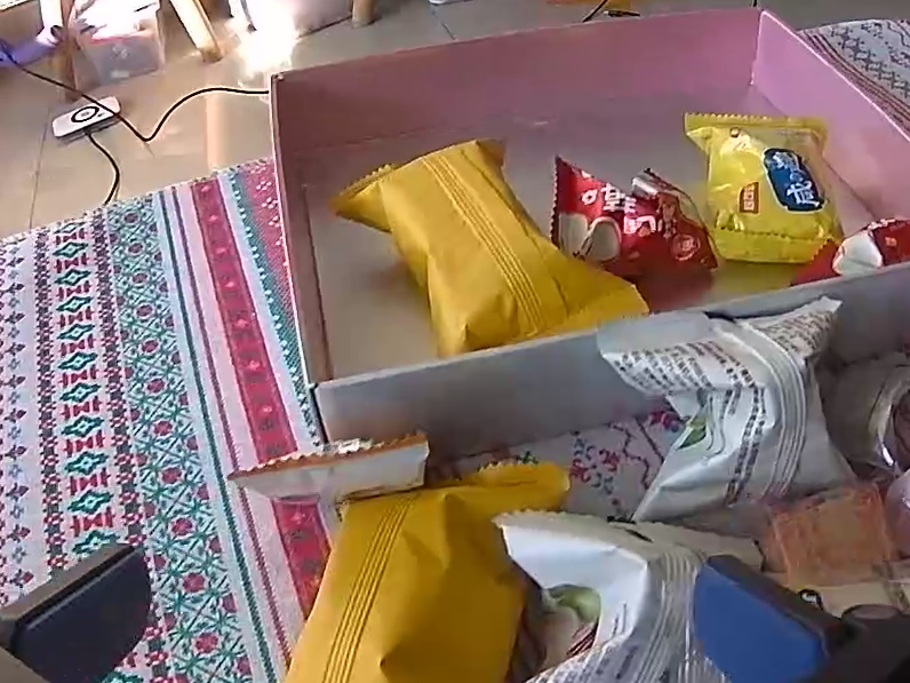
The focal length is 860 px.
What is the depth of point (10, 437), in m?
0.30
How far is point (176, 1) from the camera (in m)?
1.10
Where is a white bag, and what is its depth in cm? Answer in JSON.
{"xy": [621, 677], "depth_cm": 18.1}
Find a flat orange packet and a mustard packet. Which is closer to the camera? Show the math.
Flat orange packet: at (335, 466), depth ≈ 21.5 cm
Mustard packet: at (398, 643), depth ≈ 19.1 cm
Depths: 19.1 < 21.5
Closer to the camera: mustard packet
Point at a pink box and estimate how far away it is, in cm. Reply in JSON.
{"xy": [518, 82], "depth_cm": 39.6}
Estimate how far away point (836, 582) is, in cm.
20.7
